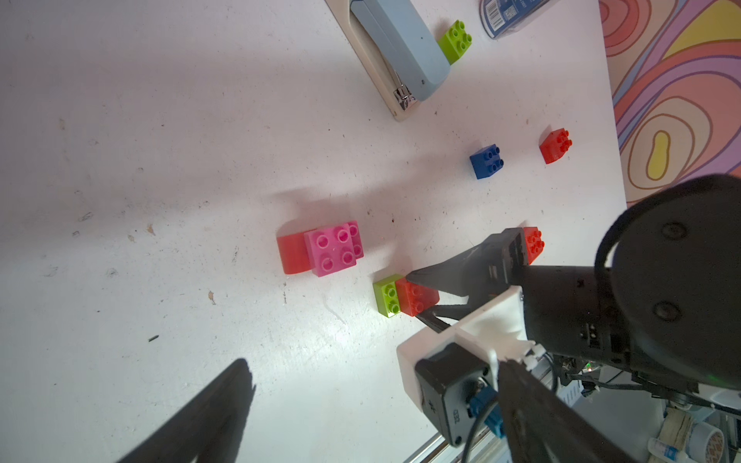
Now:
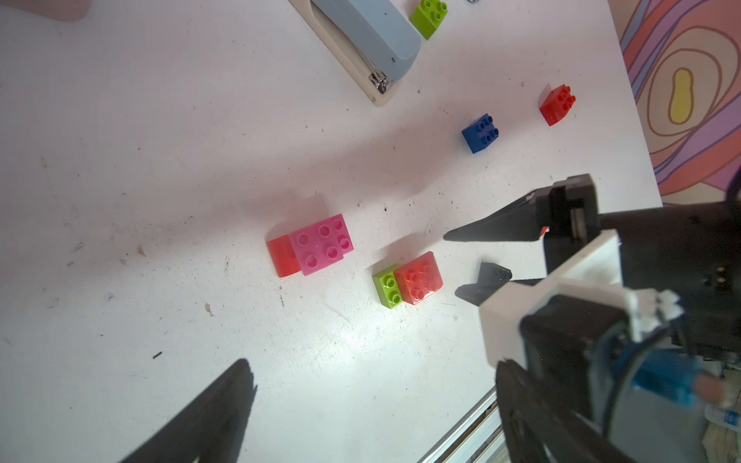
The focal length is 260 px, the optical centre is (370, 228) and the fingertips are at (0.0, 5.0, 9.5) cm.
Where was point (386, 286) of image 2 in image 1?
[387, 295]
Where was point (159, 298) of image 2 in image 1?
[164, 280]
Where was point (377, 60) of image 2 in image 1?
[406, 79]
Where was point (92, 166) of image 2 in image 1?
[112, 136]
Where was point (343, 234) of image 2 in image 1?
[356, 240]
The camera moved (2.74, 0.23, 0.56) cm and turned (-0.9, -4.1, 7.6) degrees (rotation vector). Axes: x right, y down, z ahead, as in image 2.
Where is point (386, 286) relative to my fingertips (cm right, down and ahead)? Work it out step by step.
Match in image 1: (387, 295)
Lens distortion: small
Corrected for the turn = (387, 295) rotated by (0.9, 4.1, -7.6) degrees = (414, 287)
Shift in x = 414 − 386 = 28 px
Pixels from centre = 414 − 370 = 44 px
Depth = (focal length × move right − pixels from centre × move ahead) ÷ shift = (260 × 2.74 − 44 × 0.56) ÷ 28 = (712.4 − 24.64) ÷ 28 = 687.76 ÷ 28 = 24.6 cm
Right of the camera ≈ 1.5 cm
Down from the camera ≈ 5.2 cm
Offset = (right, down, depth) − fingertips = (1.5, 5.2, 24.6) − (0.0, 5.0, 9.5) = (1.5, 0.2, 15.1) cm
Between the fingers? no
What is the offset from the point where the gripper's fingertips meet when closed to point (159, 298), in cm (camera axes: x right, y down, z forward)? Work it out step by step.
Match in image 1: (164, 280)
Lens distortion: small
Corrected for the turn = (164, 280) rotated by (0.9, 4.1, -7.6) degrees = (201, 297)
Shift in x = 201 − 159 = 42 px
Pixels from centre = 201 − 370 = -169 px
Depth = (focal length × move right − pixels from centre × move ahead) ÷ shift = (260 × 2.74 − (-169) × 0.56) ÷ 42 = (712.4 − (-94.64)) ÷ 42 = 807.04 ÷ 42 = 19.2 cm
Right of the camera ≈ -15.7 cm
Down from the camera ≈ 4.9 cm
Offset = (right, down, depth) − fingertips = (-15.7, 4.9, 19.2) − (0.0, 5.0, 9.5) = (-15.7, -0.1, 9.7) cm
Between the fingers? no
